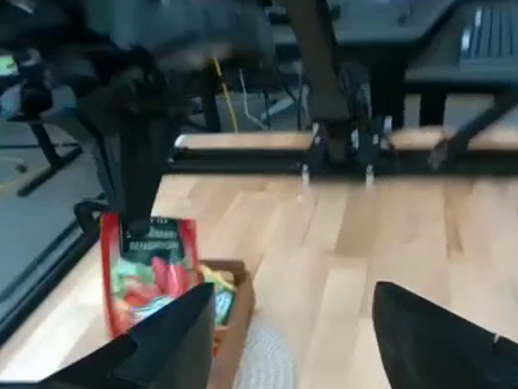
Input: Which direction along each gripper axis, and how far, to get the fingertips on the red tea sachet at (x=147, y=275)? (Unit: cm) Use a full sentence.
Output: Shift 6.5 centimeters to the left, 4.5 centimeters down and 11.0 centimeters forward.
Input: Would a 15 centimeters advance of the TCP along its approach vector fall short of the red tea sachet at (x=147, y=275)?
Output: No.
